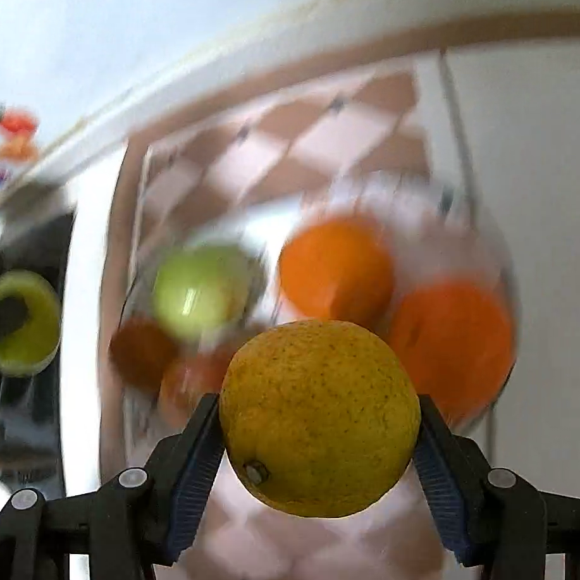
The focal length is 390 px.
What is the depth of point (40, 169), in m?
0.396
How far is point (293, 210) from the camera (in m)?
0.233
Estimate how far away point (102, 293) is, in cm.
34.2
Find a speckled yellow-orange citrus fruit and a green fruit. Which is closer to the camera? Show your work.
Speckled yellow-orange citrus fruit: at (319, 409), depth ≈ 8.1 cm
Green fruit: at (203, 284), depth ≈ 21.8 cm
Comparison: 8.1 < 21.8
Closer: speckled yellow-orange citrus fruit
